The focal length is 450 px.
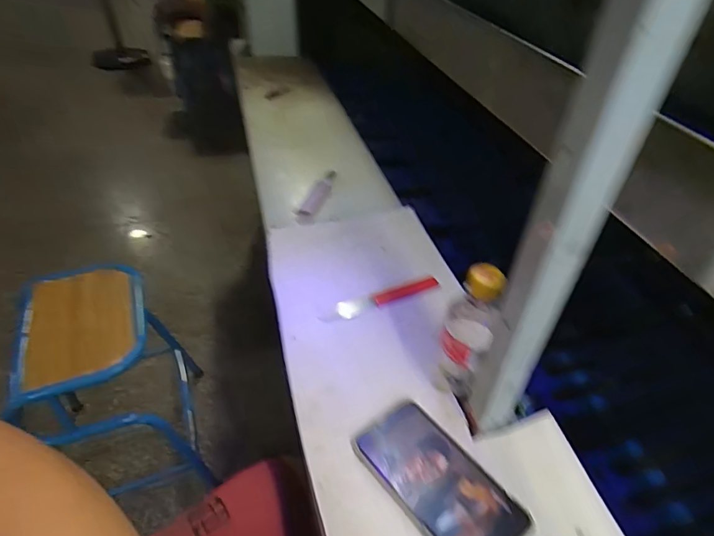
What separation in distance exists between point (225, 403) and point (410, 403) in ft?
3.057

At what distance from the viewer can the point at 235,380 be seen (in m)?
1.277

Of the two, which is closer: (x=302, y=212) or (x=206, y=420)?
(x=302, y=212)

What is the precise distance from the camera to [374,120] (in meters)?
1.125

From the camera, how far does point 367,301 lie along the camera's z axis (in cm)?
59.1

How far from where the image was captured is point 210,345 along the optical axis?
1.492 metres

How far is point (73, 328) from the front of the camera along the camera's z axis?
1.035 metres

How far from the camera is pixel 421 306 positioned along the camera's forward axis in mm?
583

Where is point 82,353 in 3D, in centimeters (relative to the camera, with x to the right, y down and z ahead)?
(-63.1, 19.7, 105.5)

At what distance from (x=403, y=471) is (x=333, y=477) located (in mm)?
65

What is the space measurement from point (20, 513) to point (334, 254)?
44.4 centimetres

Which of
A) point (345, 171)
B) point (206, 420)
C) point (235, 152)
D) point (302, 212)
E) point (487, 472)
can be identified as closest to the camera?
point (487, 472)

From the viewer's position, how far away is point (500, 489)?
1.343 ft

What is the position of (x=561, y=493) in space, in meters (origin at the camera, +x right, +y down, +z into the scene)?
(0.189, 0.208, 0.409)

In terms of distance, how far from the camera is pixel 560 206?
0.281m

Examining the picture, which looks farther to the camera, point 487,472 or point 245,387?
point 245,387

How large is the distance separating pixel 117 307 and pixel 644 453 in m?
1.028

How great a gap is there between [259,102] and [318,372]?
0.811 m

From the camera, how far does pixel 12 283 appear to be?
152.1 centimetres

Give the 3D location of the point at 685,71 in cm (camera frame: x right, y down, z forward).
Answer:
(20.7, -12.4, 27.8)

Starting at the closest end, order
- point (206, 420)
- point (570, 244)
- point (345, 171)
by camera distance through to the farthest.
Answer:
point (570, 244)
point (345, 171)
point (206, 420)

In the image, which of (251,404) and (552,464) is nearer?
(552,464)

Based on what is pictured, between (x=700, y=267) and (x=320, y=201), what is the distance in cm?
54.3
